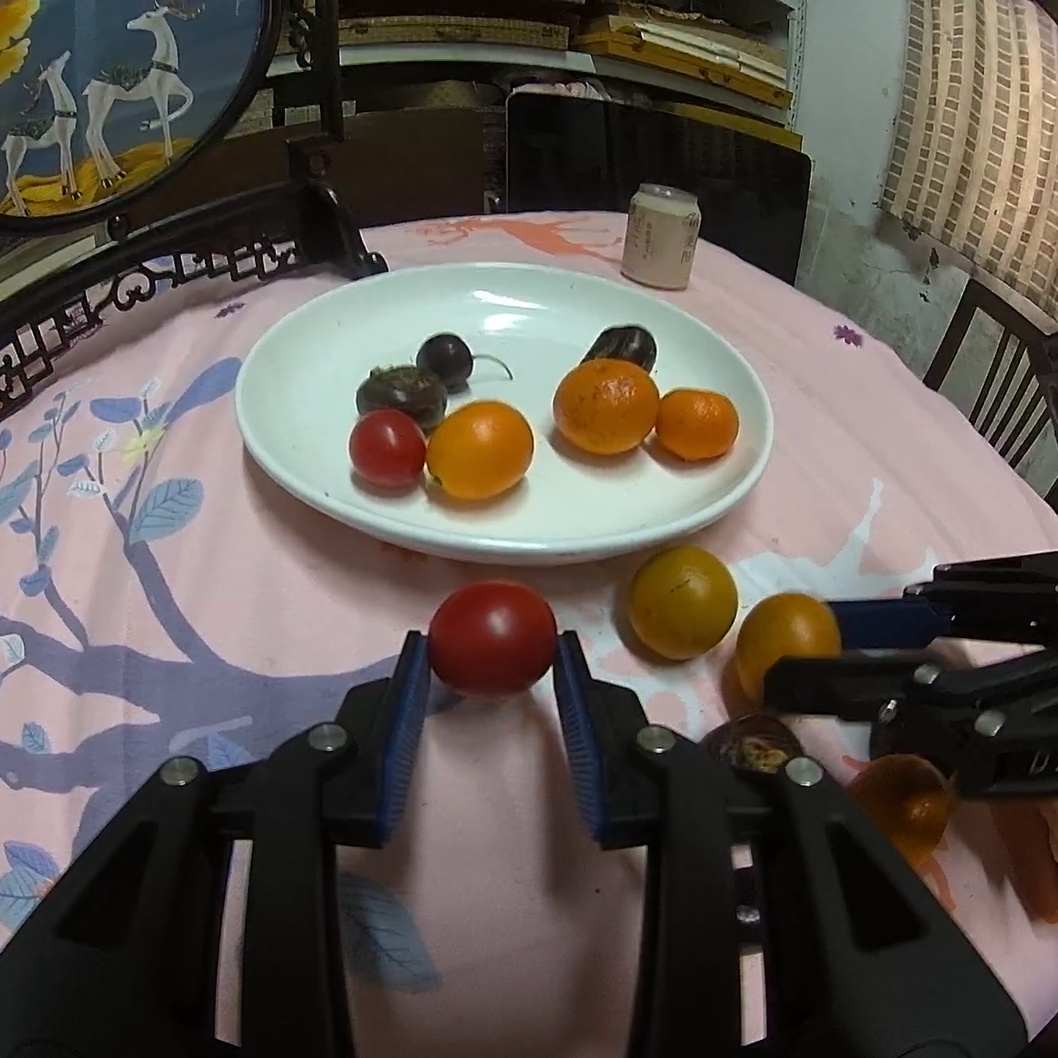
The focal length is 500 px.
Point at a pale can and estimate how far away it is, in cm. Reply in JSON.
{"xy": [661, 236], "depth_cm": 35.8}
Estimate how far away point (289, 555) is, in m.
0.18
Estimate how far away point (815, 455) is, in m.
0.24
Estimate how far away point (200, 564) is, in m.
0.17
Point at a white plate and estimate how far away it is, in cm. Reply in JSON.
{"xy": [327, 496], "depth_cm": 14.7}
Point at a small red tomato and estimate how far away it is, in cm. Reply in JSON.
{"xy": [385, 448], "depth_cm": 17.7}
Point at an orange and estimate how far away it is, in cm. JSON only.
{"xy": [785, 640], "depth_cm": 12.7}
